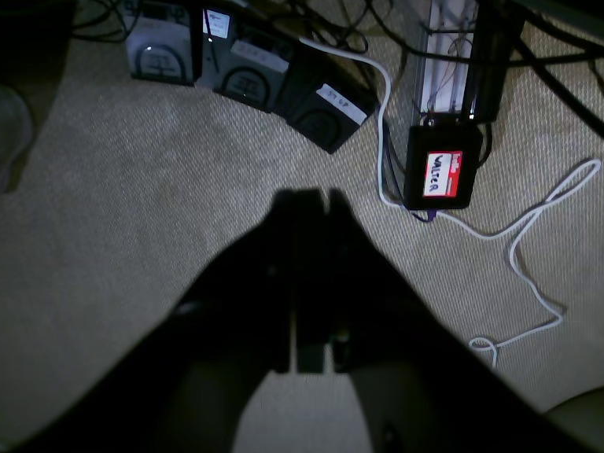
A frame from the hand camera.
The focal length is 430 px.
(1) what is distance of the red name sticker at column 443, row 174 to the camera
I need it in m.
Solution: 0.697 m
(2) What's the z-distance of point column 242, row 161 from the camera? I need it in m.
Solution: 0.772 m
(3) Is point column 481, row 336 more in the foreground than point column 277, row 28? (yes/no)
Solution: no
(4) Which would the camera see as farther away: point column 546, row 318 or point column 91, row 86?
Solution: point column 546, row 318
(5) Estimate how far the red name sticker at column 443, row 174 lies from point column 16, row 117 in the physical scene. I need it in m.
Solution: 0.714 m
